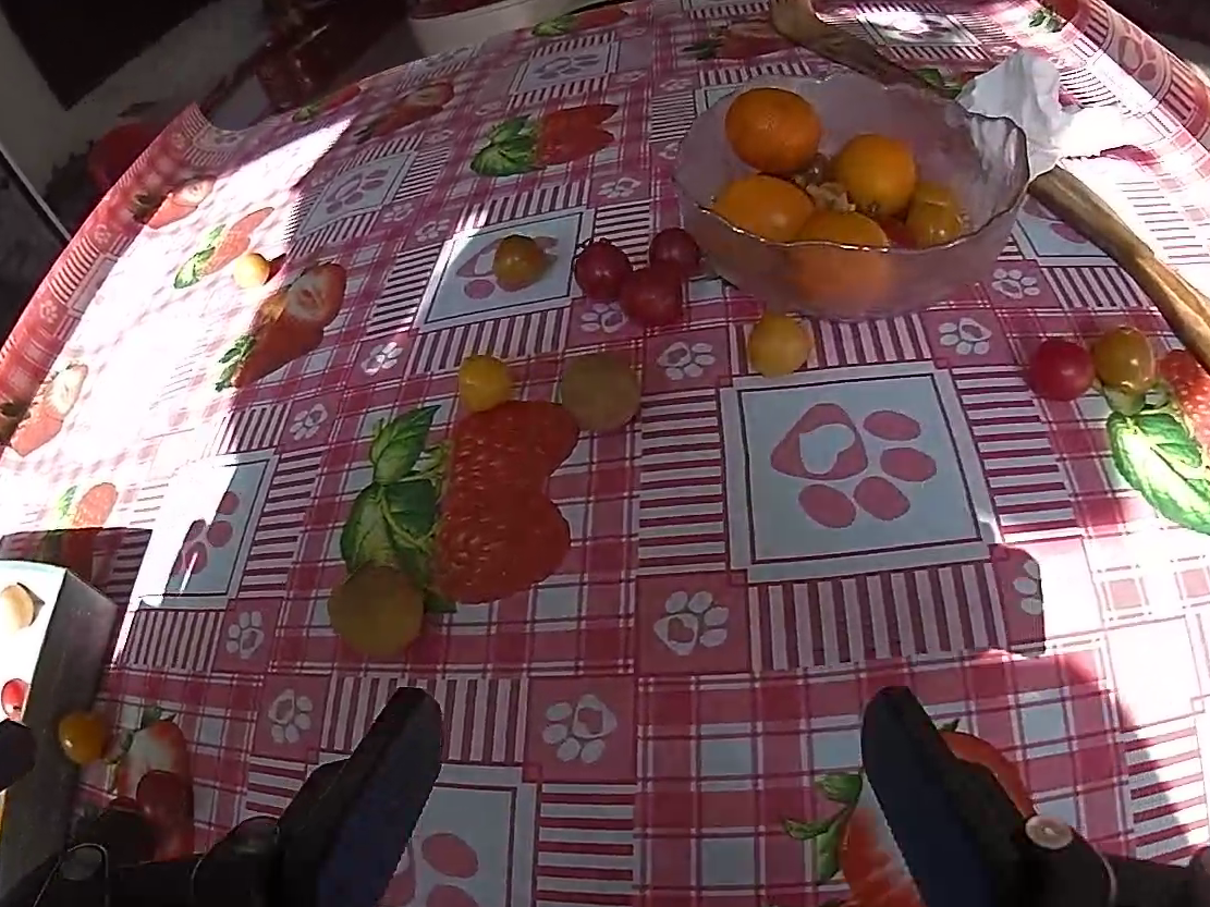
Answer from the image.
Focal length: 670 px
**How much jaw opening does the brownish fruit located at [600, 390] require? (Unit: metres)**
0.026

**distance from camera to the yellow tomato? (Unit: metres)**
0.167

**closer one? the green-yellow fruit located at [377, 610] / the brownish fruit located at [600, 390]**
green-yellow fruit

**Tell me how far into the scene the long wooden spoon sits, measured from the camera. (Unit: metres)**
0.173

